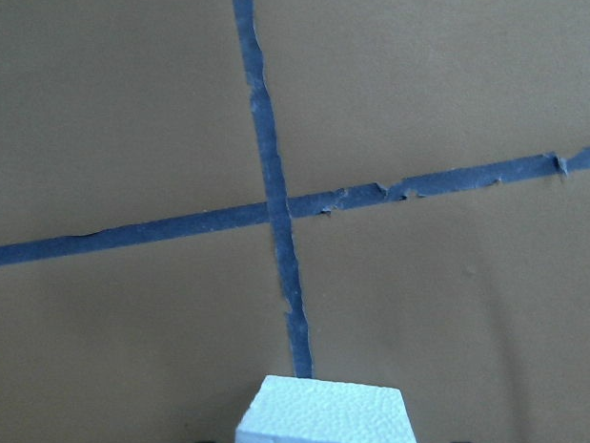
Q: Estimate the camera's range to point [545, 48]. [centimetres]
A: 19.8 centimetres
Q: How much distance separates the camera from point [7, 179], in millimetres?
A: 223 millimetres
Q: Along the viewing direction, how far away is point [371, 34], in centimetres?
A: 20.7 centimetres
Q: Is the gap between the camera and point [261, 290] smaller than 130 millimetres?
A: no
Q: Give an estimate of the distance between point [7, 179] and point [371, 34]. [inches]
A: 7.7 inches
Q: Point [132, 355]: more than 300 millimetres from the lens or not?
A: no
